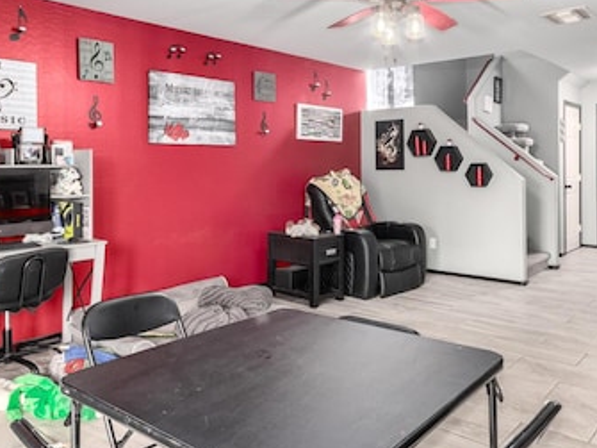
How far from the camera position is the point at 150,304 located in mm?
2393

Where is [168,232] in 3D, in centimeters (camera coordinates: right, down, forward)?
(-111, 6, 475)

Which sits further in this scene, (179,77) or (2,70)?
(179,77)

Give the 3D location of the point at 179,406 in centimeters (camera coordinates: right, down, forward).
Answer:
(-31, 47, 149)

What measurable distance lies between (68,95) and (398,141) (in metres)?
3.70

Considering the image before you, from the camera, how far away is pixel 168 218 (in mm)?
4731

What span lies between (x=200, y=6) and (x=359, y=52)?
211 centimetres

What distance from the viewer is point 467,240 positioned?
5945 millimetres

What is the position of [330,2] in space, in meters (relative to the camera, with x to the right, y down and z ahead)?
(0.24, -1.63, 3.84)

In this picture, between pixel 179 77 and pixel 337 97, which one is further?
pixel 337 97

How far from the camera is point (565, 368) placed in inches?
137

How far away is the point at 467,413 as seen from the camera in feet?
9.67

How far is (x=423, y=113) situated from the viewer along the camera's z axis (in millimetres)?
6108

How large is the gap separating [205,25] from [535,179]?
13.8ft

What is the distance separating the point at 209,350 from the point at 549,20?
3930 mm

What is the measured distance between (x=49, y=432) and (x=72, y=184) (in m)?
1.70

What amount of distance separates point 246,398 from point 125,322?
3.24 feet

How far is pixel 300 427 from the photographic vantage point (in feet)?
4.48

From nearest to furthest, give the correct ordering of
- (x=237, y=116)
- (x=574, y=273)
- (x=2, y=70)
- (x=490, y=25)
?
1. (x=2, y=70)
2. (x=490, y=25)
3. (x=237, y=116)
4. (x=574, y=273)

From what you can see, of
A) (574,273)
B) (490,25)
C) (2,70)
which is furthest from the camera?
(574,273)

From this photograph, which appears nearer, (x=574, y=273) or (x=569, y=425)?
(x=569, y=425)

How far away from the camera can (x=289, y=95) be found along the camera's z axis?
18.8 ft

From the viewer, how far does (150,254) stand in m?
4.62
